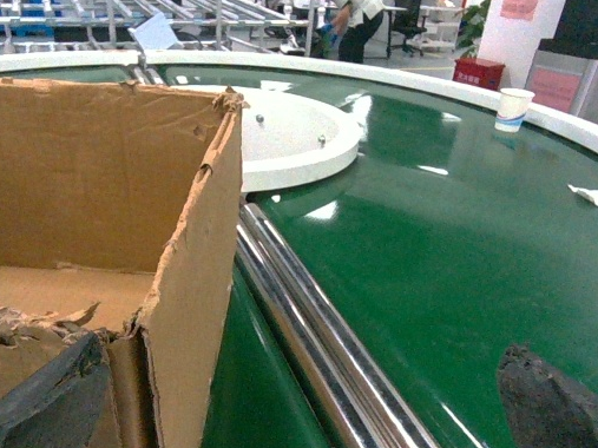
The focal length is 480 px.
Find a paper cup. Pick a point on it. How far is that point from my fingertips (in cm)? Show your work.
Where the fingertips would meet: pixel (299, 351), depth ≈ 10.1 cm
Paper cup: pixel (516, 99), depth ≈ 105.4 cm
Ahead = object depth - fingertip depth = 105.4 - 10.1 = 95.3 cm
Right of the fingertips ≈ 57.1 cm
Down from the fingertips ≈ -34.7 cm
Straight-line distance = √(ahead² + right² + down²) = √(95.3² + 57.1² + (-34.7)²) = 116.4 cm
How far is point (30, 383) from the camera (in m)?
0.081
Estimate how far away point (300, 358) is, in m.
0.427
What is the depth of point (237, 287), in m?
0.521
